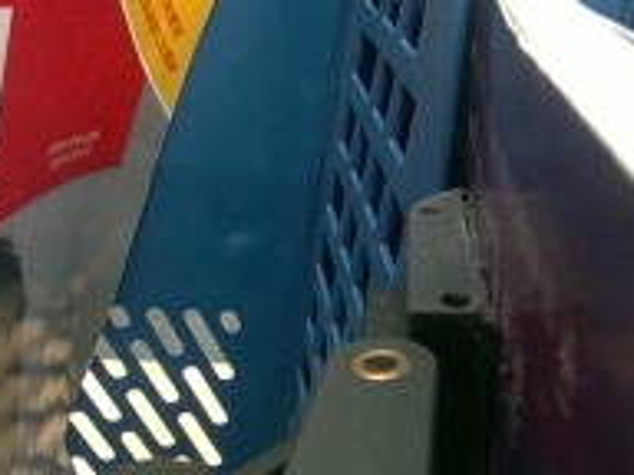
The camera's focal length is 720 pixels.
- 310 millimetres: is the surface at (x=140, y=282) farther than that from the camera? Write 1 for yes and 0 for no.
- 0
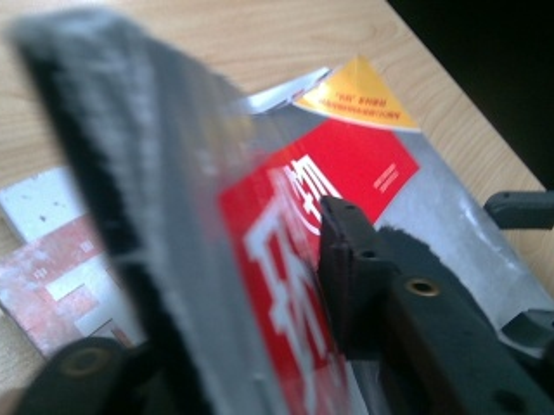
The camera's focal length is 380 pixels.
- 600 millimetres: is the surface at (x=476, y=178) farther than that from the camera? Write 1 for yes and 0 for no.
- 0
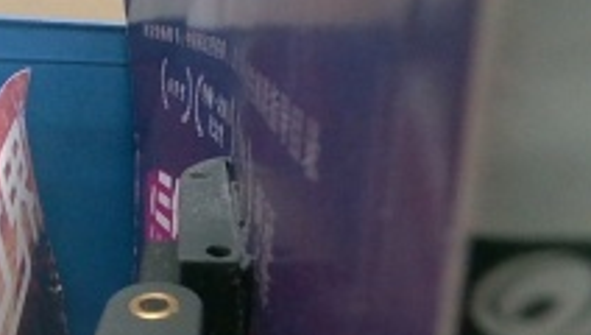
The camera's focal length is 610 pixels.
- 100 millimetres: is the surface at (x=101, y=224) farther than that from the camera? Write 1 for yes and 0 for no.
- 1
